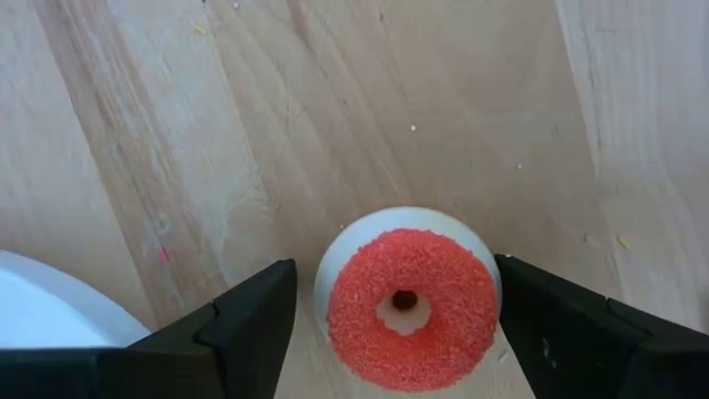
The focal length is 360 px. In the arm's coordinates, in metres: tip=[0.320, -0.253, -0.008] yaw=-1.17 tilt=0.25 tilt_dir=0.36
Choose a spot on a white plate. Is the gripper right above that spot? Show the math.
White plate: pixel (43, 305)
Going straight down, the gripper lands at: (390, 265)
Offset right in the image: about -0.098 m
Offset up in the image: about -0.007 m
Image right, in the arm's axes = (cos(yaw), sin(yaw)) = (cos(-1.17), sin(-1.17)) = (0.390, -0.921)
Image up, in the arm's axes = (-sin(yaw), cos(yaw)) = (0.921, 0.390)
Move = offset right * image right + offset up * image up = -0.098 * (0.390, -0.921) + (-0.007) * (0.921, 0.390) = (-0.045, 0.088) m
New position = tip + move = (0.320, -0.253) + (-0.045, 0.088) = (0.275, -0.165) m
Length of the move = sqrt((-0.045)^2 + 0.088^2) = 0.099 m
Lined up (within 0.02 m)? 0.099 >= 0.02, so no
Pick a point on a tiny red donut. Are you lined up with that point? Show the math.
Tiny red donut: pixel (403, 305)
Going straight down, the gripper lands at: (390, 265)
Offset right in the image: about 0.002 m
Offset up in the image: about -0.006 m
Image right, in the arm's axes = (cos(yaw), sin(yaw)) = (cos(-1.17), sin(-1.17)) = (0.390, -0.921)
Image up, in the arm's axes = (-sin(yaw), cos(yaw)) = (0.921, 0.390)
Move = offset right * image right + offset up * image up = 0.002 * (0.390, -0.921) + (-0.006) * (0.921, 0.390) = (-0.005, -0.004) m
New position = tip + move = (0.320, -0.253) + (-0.005, -0.004) = (0.315, -0.257) m
Length of the move = sqrt((-0.005)^2 + (-0.004)^2) = 0.006 m
Lined up (within 0.02 m)? 0.006 < 0.02, so yes
